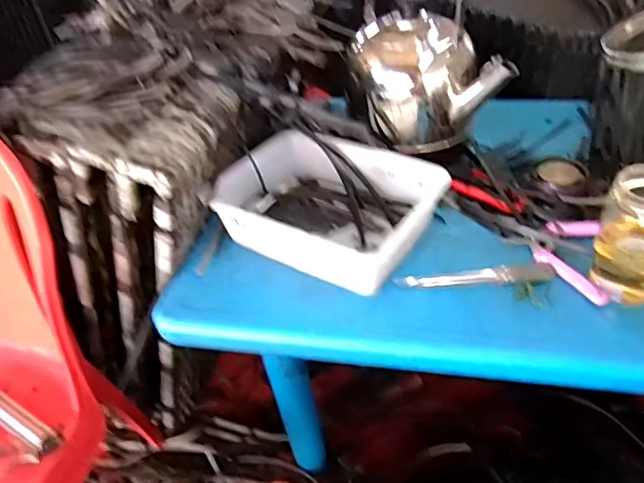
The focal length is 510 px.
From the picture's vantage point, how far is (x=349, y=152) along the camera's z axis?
2.414 ft

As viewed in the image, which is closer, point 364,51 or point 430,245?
point 430,245

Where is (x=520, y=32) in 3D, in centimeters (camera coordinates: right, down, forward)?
(36.6, -38.4, 93.2)

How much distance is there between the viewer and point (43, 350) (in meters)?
0.800

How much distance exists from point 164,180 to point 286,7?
1.694ft

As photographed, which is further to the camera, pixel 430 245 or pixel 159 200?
pixel 430 245

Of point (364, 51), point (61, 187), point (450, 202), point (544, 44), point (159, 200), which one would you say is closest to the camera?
point (159, 200)

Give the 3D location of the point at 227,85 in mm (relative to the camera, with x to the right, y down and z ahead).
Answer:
(-123, -204, 675)

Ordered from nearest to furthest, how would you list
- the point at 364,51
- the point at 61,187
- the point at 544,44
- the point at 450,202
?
the point at 61,187 < the point at 450,202 < the point at 364,51 < the point at 544,44

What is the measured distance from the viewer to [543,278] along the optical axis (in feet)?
1.929

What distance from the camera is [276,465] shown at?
941 millimetres

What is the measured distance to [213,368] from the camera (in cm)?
110.0

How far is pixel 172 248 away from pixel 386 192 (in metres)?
0.293

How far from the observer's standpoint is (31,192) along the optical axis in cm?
58.1

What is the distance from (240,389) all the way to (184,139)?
2.267 feet

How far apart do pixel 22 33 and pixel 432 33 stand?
211.5 centimetres

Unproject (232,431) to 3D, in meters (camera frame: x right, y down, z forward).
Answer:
(-0.177, 0.375, 1.018)

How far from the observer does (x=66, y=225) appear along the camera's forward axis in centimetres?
68.6

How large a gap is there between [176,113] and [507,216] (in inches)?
17.36

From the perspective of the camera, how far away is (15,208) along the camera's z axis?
61.6 cm

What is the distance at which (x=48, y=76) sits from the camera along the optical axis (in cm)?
72.5

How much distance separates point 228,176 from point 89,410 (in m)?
0.367
